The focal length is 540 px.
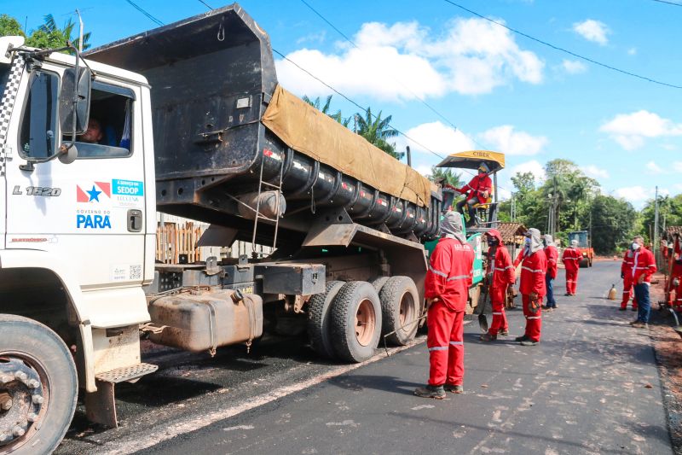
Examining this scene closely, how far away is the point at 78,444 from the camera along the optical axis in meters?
3.78

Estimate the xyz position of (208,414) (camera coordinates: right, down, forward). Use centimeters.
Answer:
(-110, 155, 444)

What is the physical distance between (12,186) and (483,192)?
31.6ft

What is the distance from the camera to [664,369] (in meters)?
6.61

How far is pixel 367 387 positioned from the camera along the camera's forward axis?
5.37m

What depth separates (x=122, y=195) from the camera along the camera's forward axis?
13.0ft

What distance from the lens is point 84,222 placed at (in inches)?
146

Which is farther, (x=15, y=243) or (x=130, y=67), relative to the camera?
(x=130, y=67)

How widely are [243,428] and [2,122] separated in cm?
269

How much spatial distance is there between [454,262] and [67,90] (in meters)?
3.63

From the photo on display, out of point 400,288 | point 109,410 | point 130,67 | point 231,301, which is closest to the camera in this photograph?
point 109,410

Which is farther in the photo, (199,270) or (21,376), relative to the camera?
(199,270)

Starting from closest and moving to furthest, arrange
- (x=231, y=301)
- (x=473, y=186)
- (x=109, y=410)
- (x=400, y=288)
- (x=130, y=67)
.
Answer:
(x=109, y=410)
(x=231, y=301)
(x=130, y=67)
(x=400, y=288)
(x=473, y=186)

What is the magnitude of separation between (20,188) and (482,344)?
20.9ft

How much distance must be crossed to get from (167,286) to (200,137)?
4.77 ft

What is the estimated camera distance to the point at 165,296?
4605mm

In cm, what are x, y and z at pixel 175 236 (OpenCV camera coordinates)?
(-253, 13, 819)

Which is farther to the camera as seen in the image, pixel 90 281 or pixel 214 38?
pixel 214 38

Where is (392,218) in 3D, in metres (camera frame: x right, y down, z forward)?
(0.76, -0.13, 7.90)

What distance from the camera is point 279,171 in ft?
17.6

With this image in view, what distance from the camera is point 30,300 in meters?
3.85

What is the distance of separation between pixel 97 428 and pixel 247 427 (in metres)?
1.15

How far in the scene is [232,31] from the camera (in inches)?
198
